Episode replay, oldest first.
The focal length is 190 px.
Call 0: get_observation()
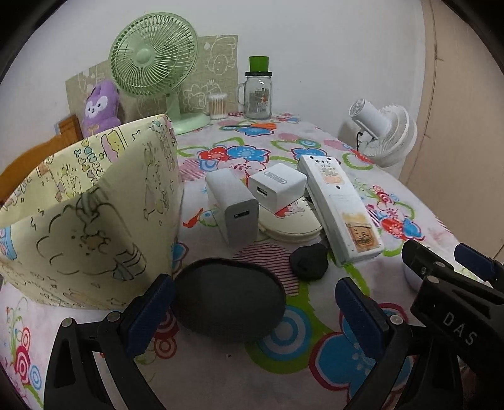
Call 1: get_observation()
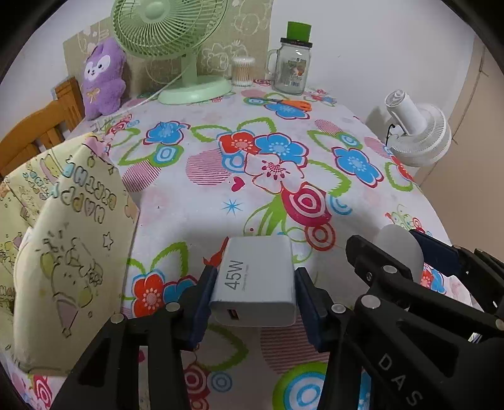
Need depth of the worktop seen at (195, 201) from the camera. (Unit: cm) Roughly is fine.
18cm.
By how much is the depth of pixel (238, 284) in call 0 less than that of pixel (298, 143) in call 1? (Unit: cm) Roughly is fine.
13cm.
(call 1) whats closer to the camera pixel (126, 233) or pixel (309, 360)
Pixel (309, 360).
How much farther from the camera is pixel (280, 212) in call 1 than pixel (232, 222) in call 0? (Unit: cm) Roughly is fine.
4cm.
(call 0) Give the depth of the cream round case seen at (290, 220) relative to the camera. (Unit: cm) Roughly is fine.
17cm.
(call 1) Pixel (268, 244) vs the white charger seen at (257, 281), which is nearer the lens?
The white charger seen at (257, 281).
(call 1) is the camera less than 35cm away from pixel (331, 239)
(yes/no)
Yes.
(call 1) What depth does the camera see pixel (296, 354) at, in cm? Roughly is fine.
11cm.
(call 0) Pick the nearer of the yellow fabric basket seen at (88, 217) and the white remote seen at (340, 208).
The yellow fabric basket.
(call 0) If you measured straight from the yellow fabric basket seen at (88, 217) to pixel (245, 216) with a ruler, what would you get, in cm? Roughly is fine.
11cm.
